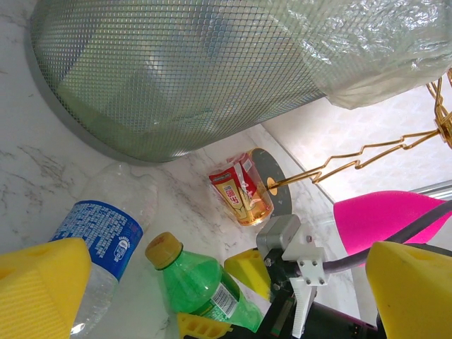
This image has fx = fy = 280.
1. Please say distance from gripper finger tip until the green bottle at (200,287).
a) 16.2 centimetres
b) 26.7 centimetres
a) 16.2 centimetres
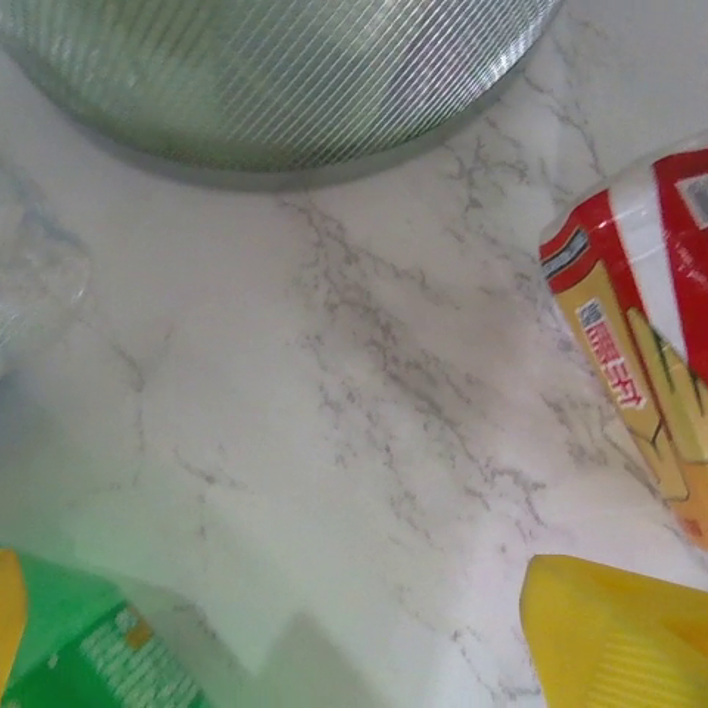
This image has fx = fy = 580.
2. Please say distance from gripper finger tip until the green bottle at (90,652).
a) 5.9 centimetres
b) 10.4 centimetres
a) 5.9 centimetres
